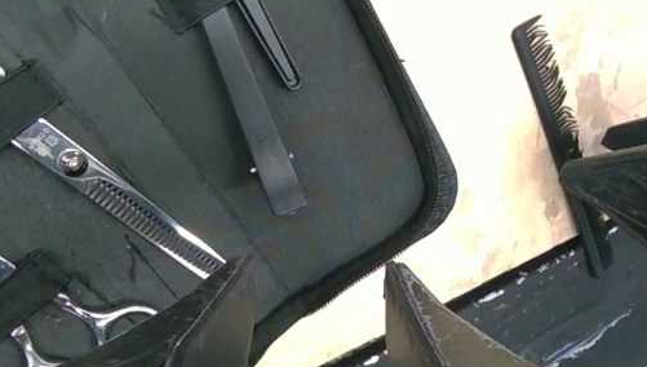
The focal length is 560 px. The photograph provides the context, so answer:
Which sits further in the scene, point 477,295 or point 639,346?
point 639,346

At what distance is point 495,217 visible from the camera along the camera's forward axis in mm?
302

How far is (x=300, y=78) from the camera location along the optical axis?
20.2 centimetres

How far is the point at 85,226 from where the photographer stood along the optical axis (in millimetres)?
194

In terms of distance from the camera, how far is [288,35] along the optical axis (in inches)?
7.83

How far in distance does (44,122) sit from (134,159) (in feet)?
0.10

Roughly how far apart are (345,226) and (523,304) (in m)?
0.15

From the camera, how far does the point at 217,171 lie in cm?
21.1

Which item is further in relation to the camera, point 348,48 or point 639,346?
point 639,346

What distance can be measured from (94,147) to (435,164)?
0.413ft

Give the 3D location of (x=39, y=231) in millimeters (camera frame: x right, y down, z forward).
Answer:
(-95, 16, 189)

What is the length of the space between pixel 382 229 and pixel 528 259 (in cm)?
13.3

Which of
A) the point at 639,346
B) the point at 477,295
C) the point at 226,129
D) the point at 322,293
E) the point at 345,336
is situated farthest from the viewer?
the point at 639,346

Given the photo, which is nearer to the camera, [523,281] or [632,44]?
[523,281]

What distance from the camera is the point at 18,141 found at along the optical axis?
0.18 meters

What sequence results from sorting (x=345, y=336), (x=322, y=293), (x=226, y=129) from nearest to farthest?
(x=226, y=129), (x=322, y=293), (x=345, y=336)

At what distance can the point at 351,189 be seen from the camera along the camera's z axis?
0.732 ft

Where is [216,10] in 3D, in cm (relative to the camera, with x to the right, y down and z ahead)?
(-3.6, -5.8, 18.7)

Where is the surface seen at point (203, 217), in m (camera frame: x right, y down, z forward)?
(-0.046, 0.013, 0.214)

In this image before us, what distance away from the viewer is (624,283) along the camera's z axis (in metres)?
0.36

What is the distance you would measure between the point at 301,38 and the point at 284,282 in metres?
0.10

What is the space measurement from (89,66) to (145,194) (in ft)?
0.15

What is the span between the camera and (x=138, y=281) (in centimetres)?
20.6
